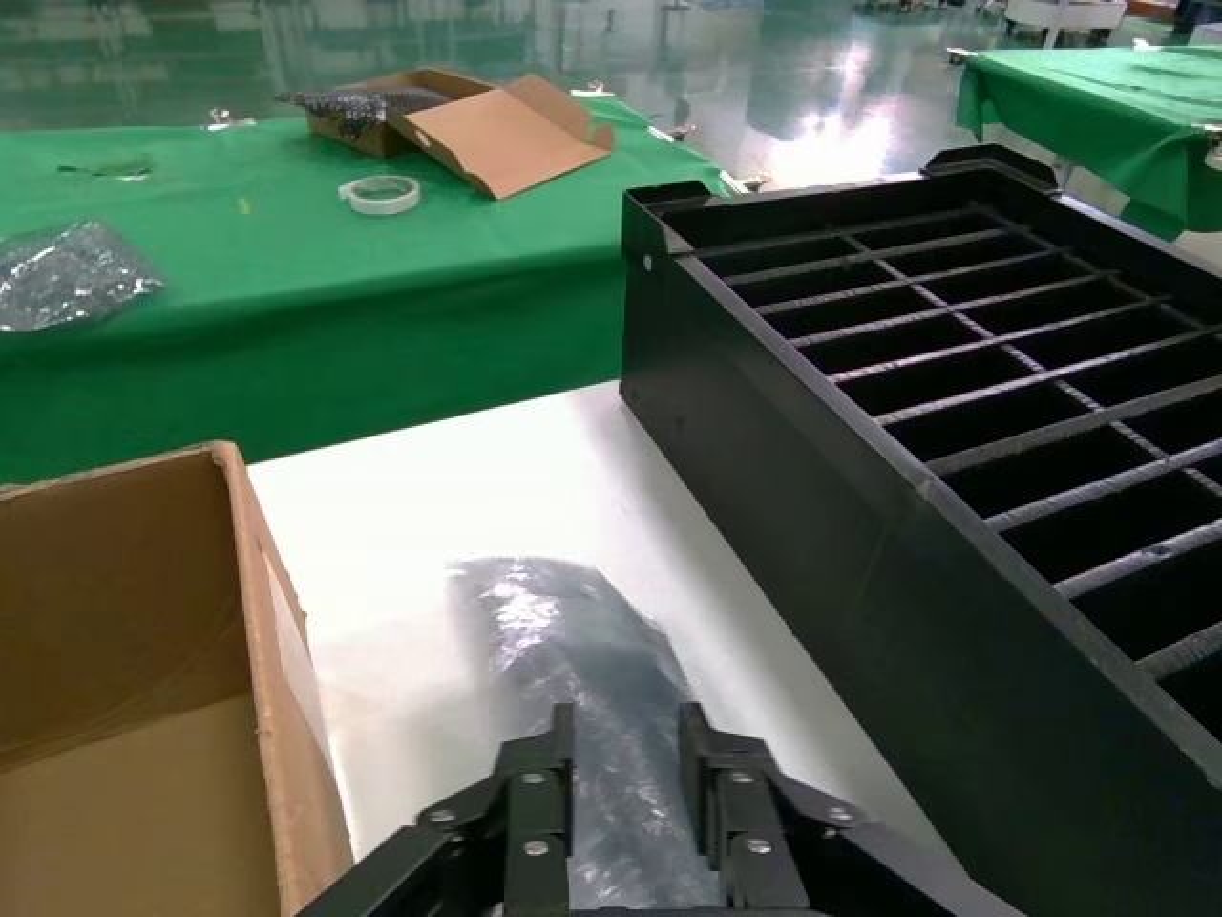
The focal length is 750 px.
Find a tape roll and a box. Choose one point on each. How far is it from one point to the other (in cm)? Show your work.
Tape roll: at (367, 199), depth ≈ 89.5 cm
Box: at (167, 784), depth ≈ 34.2 cm
Difference across the image ≈ 46.6 cm
Depth difference = 89.5 − 34.2 = 55.3 cm
Straight-line distance = √(difference across the image² + depth difference²) = √(46.6² + 55.3²) = 72.3 cm
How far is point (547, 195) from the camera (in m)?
0.942
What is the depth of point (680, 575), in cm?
45.4
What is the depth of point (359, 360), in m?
0.792
